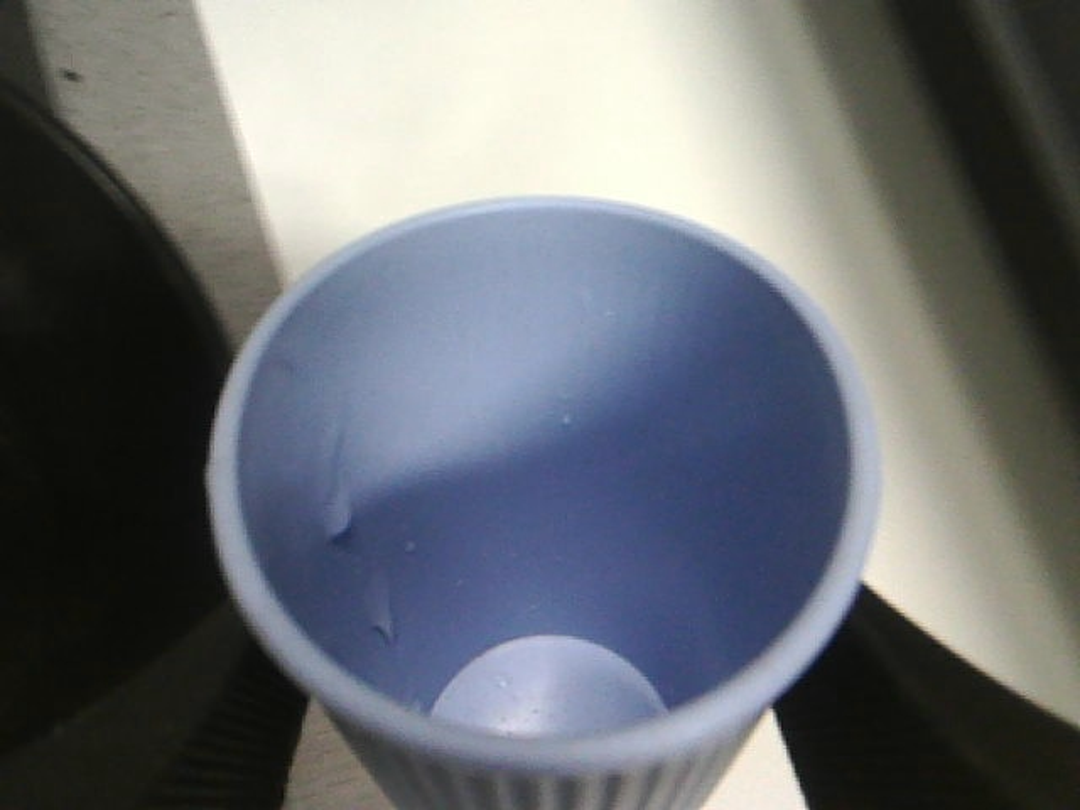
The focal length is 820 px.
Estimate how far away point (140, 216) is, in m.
0.188
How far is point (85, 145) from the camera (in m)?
0.183
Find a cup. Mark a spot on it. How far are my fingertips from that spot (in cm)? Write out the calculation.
Where the fingertips would meet: pixel (551, 611), depth ≈ 11.7 cm
Cup: pixel (550, 505), depth ≈ 17.8 cm
Ahead = object depth - fingertip depth = 17.8 - 11.7 = 6.1 cm
Right of the fingertips ≈ 0.0 cm
Down from the fingertips ≈ -0.6 cm
Straight-line distance = √(ahead² + right² + down²) = √(6.1² + 0.0² + (-0.6)²) = 6.1 cm
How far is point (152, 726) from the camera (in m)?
0.074
